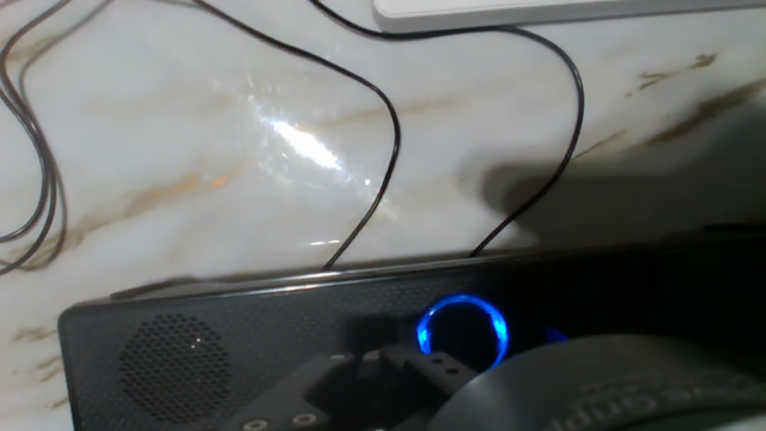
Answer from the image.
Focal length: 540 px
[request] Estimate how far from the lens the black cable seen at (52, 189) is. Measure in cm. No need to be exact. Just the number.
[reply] 27
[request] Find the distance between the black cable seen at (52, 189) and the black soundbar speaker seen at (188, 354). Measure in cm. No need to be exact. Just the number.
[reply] 13
